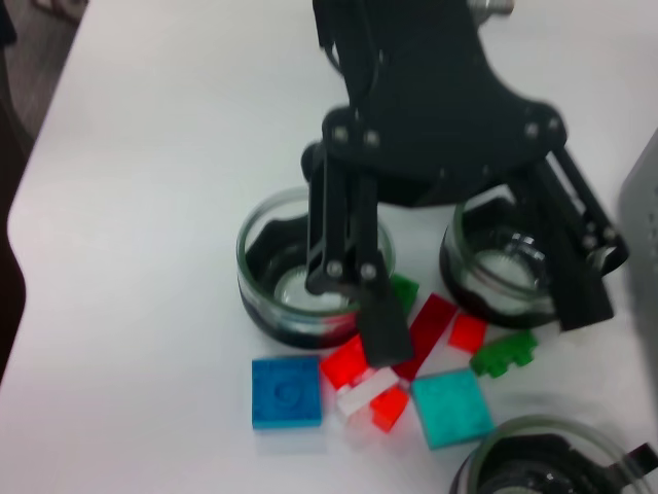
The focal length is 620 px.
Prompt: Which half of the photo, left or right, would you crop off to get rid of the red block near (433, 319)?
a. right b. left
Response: a

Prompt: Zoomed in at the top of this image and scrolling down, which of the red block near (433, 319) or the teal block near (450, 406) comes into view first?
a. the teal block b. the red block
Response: b

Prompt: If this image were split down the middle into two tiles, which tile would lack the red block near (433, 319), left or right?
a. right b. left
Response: b

